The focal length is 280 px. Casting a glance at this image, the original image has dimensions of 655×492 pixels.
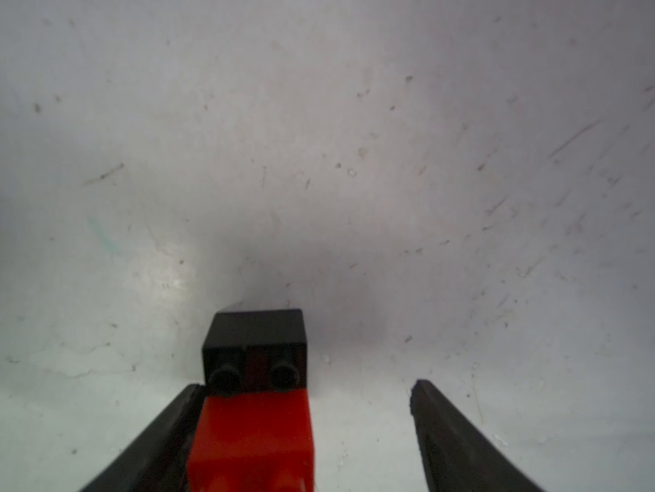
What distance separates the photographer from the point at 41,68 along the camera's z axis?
68 millimetres

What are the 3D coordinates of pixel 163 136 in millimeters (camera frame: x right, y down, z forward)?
(-49, -30, 78)

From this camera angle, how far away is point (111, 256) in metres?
0.084

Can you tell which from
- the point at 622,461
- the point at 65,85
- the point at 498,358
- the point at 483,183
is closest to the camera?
the point at 65,85

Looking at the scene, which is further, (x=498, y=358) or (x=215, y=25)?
(x=498, y=358)

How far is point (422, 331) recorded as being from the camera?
0.115m

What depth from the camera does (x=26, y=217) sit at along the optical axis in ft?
0.250

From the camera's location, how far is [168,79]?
0.074 m

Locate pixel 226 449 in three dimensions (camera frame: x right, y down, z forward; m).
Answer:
(-0.026, 0.048, 0.069)

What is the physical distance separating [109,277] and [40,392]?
50mm

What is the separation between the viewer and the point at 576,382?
13.8 centimetres

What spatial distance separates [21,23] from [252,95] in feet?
0.198

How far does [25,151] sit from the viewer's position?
0.236 feet

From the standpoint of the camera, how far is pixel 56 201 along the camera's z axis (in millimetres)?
77

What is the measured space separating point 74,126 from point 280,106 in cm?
5.9

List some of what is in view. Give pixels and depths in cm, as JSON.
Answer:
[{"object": "red brick", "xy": [254, 439], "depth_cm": 7.2}]

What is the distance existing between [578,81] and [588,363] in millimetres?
113
